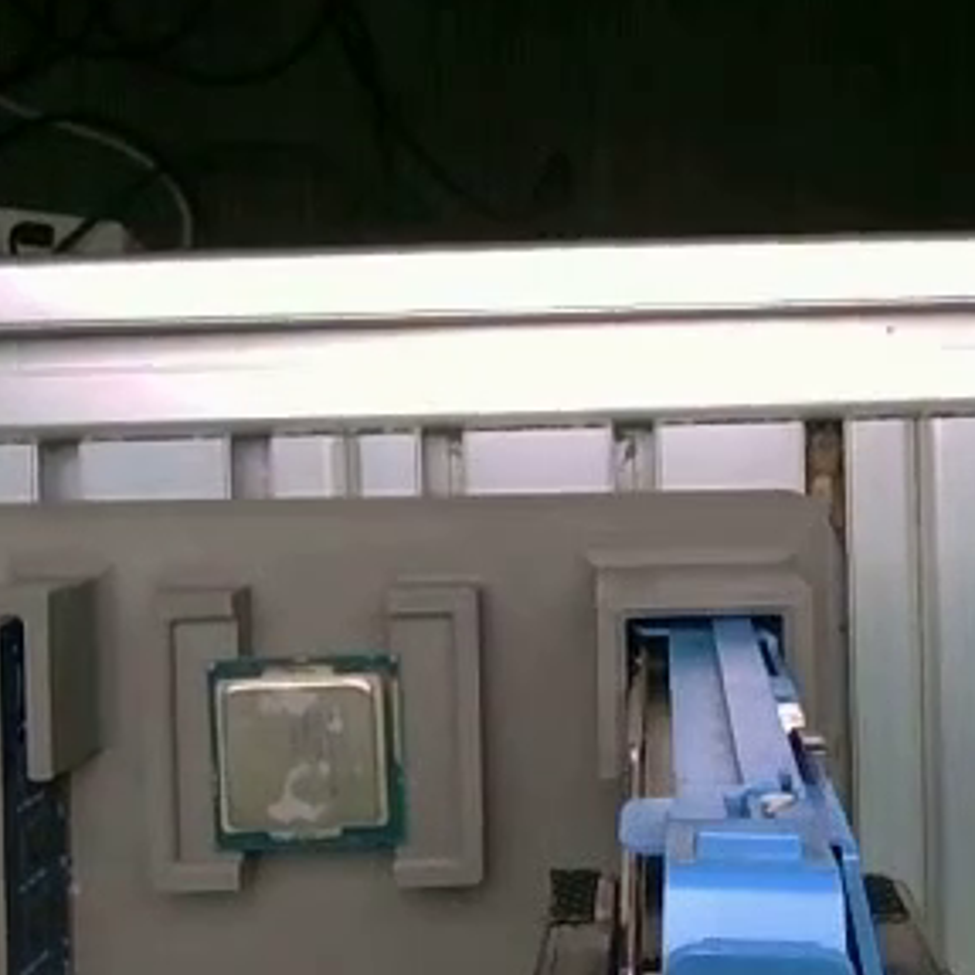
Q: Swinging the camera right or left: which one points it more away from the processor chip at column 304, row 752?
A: Right
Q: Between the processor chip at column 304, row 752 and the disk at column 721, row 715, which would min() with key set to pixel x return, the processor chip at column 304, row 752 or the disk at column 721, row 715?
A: The processor chip
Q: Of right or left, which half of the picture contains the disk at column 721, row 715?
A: Right
